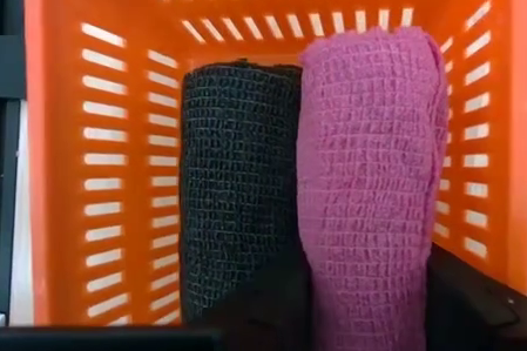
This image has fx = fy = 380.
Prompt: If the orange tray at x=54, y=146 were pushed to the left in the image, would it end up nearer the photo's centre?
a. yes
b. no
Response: b

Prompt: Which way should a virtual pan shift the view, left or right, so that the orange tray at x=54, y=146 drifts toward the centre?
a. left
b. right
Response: a

